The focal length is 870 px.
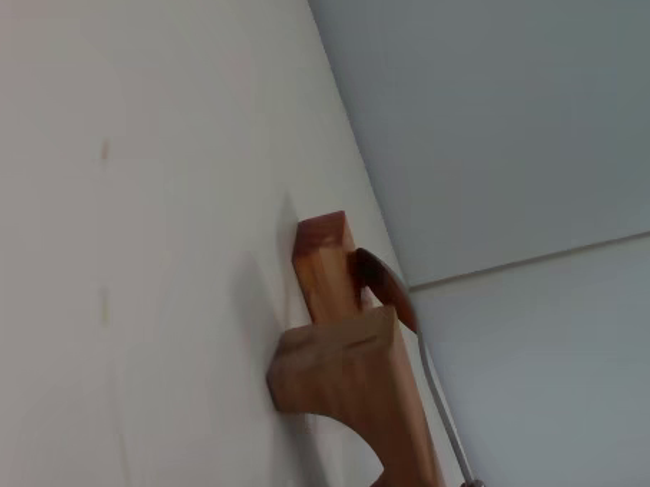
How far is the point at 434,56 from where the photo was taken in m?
0.51

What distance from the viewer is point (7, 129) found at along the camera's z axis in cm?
11.2

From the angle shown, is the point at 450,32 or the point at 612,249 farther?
the point at 612,249

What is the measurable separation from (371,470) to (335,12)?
28.7 cm

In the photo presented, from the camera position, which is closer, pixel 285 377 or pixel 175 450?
pixel 175 450

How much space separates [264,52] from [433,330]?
1.304 ft

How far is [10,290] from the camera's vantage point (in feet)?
0.34

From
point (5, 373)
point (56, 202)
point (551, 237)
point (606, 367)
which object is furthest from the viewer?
point (606, 367)

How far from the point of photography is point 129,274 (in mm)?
138

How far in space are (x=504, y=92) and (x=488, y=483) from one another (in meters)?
0.45

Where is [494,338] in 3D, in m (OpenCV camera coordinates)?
(0.132, 0.074, 0.681)

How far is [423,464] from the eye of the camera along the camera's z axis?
19.0 centimetres

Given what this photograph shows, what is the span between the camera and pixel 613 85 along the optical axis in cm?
52.2

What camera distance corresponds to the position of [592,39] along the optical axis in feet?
1.65

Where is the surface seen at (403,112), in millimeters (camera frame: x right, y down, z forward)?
(48, -81, 534)

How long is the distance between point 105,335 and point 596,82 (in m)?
0.46

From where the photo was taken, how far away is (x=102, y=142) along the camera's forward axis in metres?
0.14
